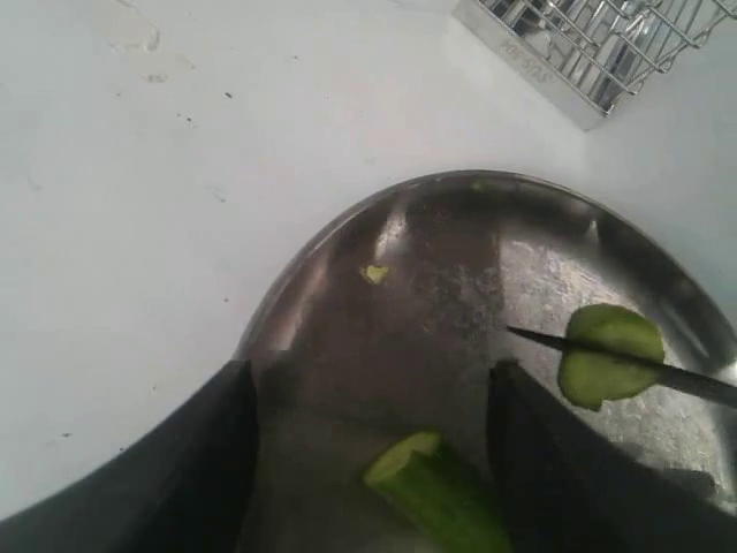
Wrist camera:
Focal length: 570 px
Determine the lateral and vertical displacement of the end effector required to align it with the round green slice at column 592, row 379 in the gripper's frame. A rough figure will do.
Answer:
Move the gripper 9 centimetres to the right and 6 centimetres down.
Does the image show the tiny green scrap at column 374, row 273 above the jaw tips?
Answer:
Yes.
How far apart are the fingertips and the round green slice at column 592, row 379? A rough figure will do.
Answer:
The round green slice at column 592, row 379 is 14 centimetres away.
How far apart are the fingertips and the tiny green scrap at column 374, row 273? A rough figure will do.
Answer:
The tiny green scrap at column 374, row 273 is 10 centimetres away.
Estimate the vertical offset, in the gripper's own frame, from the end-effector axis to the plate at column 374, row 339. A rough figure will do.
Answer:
The up/down offset of the plate at column 374, row 339 from the tool axis, in gripper coordinates, is 3 centimetres down.
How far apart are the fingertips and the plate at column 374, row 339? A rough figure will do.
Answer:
The plate at column 374, row 339 is 9 centimetres away.
